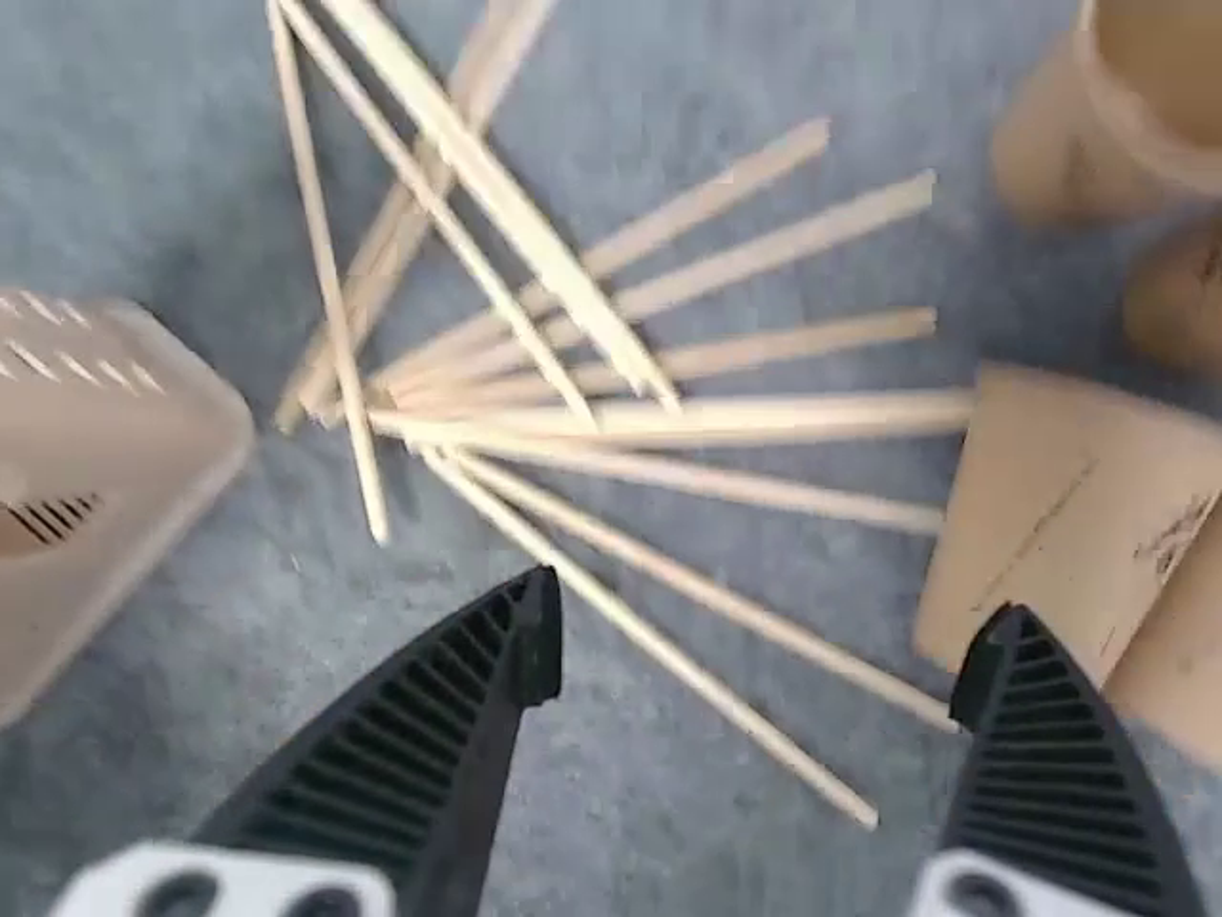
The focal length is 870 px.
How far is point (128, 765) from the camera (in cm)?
28.8
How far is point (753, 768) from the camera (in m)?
0.285
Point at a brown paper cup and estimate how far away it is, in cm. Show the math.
Location: (1173, 295)
Endpoints: (1172, 235), (1172, 365)
Size in the image = 365 - 235 = 130 px
Physical size: about 4.2 cm
Depth = focal length * physical size / size in the image = 870 * 4.2 / 130 = 28.1 cm
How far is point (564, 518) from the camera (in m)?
0.281
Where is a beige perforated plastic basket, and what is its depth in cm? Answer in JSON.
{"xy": [125, 434], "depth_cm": 21.4}
